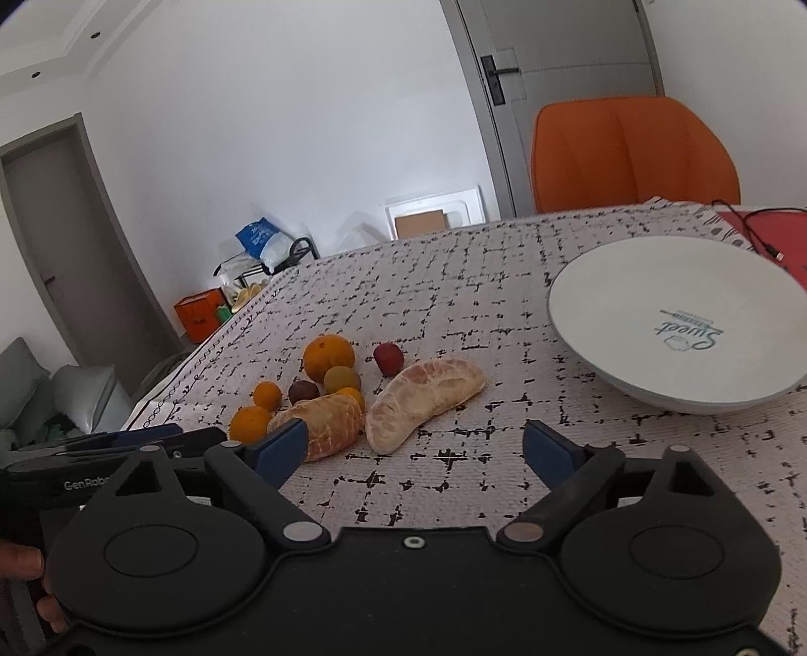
For the peeled pomelo segment at (424, 390) to end up where the white plate at (690, 324) is, the camera-frame move is 19.7cm right, 4.4cm up and 2.1cm back.
In the frame, the red fruit at (388, 356) relative to the white plate at (690, 324) is on the left.
Measured against the yellow-green fruit at (337, 377), the white plate at (690, 324) falls to the right in the image.
Moving the brown fruit at (303, 388) over to the white plate at (690, 324) requires a horizontal shift in the frame to the right.
